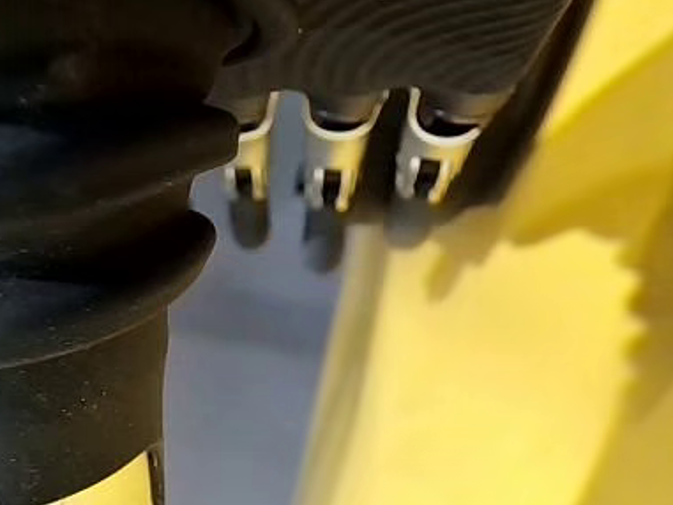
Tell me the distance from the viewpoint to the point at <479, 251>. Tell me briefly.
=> Approximately 0.171m.
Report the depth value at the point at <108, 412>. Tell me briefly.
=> Close to 0.074m.
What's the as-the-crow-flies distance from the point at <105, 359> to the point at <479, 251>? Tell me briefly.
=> Roughly 0.126m in a straight line.
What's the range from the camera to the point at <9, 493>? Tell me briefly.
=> 0.070m or so.
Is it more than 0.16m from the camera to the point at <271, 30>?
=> No.
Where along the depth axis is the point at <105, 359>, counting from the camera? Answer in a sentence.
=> The point at <105, 359> sits about 0.070m away.
